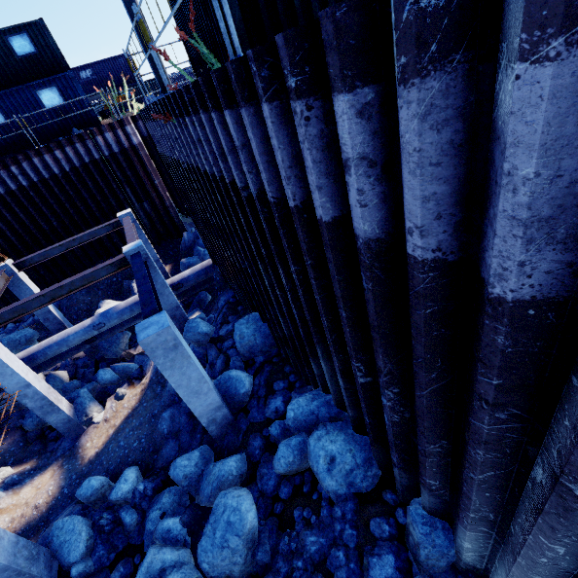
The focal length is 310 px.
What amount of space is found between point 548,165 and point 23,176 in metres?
20.1

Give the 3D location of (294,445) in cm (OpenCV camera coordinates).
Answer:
(10, 284, 559)

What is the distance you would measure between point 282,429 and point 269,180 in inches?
201

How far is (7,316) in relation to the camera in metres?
8.82

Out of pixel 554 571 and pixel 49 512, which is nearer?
pixel 554 571

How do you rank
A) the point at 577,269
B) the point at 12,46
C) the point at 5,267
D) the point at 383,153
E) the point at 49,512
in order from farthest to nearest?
the point at 12,46 > the point at 5,267 > the point at 49,512 > the point at 383,153 > the point at 577,269

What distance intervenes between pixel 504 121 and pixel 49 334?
19869 millimetres

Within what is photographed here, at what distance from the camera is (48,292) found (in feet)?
29.7

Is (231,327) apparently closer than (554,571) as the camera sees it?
No

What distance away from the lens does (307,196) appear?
2.85 meters

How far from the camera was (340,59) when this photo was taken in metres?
1.61

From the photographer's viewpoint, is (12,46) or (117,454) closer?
(117,454)

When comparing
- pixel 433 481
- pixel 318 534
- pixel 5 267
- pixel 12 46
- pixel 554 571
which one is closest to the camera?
pixel 554 571

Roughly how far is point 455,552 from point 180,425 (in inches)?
276

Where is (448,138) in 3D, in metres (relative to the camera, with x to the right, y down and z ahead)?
(0.70, -0.66, 1.39)

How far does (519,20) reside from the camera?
950mm

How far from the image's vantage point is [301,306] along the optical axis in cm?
471

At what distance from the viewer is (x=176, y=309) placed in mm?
10874

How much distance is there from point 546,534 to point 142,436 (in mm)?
9455

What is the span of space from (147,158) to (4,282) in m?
9.24

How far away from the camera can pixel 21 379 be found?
9.41m

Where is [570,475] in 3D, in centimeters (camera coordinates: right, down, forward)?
(144, 95, 158)

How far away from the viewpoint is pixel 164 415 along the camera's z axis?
341 inches
